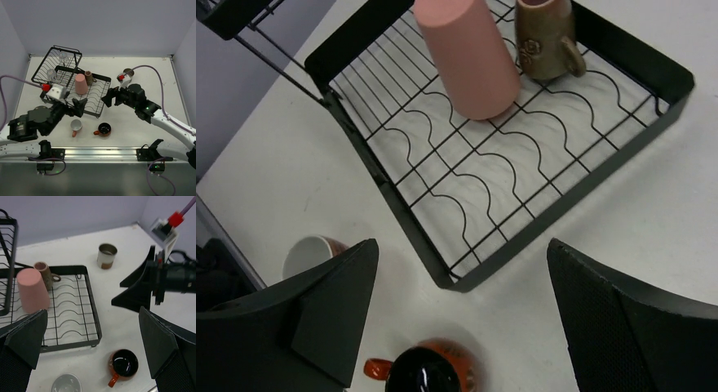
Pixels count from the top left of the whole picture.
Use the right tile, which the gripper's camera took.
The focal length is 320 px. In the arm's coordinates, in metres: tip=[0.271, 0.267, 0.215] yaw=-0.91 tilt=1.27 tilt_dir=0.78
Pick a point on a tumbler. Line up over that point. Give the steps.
Tumbler: pixel (468, 57)
Spot straight below the gripper: (533, 285)
Gap right in the image ≈ -0.022 m
Gap up in the image ≈ 0.188 m
Image right, in the arm's axes = (cos(yaw), sin(yaw)) = (cos(-0.91), sin(-0.91)) = (0.614, -0.790)
Image up, in the arm's axes = (-sin(yaw), cos(yaw)) = (0.790, 0.614)
Move = gap right × image right + gap up × image up = -0.022 × (0.614, -0.790) + 0.188 × (0.790, 0.614) = (0.135, 0.133) m
Goal = tip + move = (0.271, 0.267) + (0.135, 0.133) = (0.406, 0.400) m
Distance to move = √(0.135² + 0.133²) = 0.190 m
Lined up already (within 0.02 m)? 0.190 ≥ 0.02, so no
